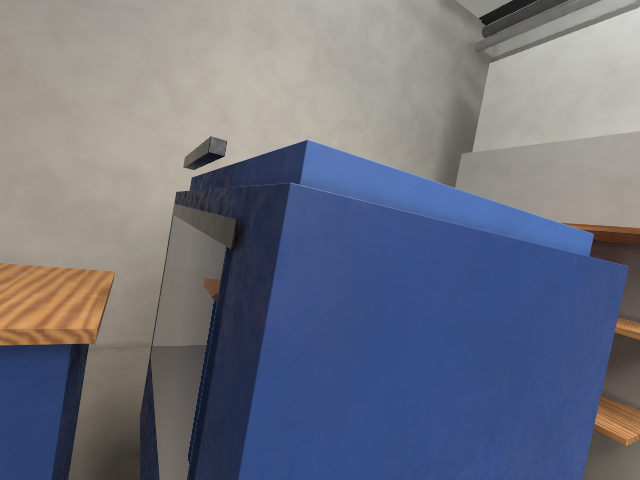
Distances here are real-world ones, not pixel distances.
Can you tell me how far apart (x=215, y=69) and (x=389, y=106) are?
1.88 m

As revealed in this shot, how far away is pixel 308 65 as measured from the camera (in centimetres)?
307.9

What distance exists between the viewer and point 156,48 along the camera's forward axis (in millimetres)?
2469

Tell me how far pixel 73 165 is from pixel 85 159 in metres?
0.09

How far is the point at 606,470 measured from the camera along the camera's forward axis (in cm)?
177.9

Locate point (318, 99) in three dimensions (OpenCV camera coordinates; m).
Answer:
(-0.015, -1.378, 3.172)

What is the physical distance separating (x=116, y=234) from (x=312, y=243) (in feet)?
8.49

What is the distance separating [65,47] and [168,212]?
127.8 centimetres

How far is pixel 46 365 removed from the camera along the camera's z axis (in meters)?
0.79

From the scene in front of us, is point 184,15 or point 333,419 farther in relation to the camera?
point 184,15

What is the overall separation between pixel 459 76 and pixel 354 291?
451.9 centimetres

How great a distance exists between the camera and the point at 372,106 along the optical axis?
3.49 m

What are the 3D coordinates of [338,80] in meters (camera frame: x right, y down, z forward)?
(0.186, -1.604, 3.253)

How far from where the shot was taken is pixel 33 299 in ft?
2.98

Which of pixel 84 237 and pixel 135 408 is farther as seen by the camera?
pixel 84 237

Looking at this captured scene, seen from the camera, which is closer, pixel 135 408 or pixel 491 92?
pixel 135 408

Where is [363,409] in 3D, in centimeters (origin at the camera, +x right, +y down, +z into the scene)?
(6.8, 26.4, 50.4)

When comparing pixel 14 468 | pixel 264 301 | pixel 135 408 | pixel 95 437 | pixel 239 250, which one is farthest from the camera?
pixel 135 408

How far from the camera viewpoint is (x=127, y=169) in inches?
97.37

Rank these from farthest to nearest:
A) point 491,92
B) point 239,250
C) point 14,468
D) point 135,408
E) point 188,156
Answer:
point 491,92
point 135,408
point 188,156
point 14,468
point 239,250

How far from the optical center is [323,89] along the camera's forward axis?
10.450 feet

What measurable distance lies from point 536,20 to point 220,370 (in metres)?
4.08

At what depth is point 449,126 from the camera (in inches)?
161.02
